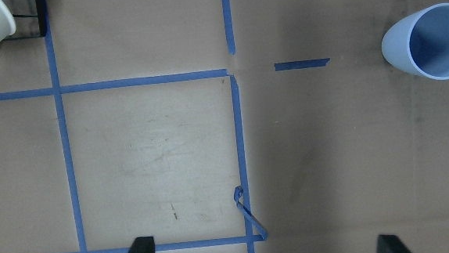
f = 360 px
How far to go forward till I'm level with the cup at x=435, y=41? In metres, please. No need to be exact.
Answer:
around 0.30 m
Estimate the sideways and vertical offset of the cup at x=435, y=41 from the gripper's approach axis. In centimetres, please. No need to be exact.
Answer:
23 cm to the right / 11 cm up
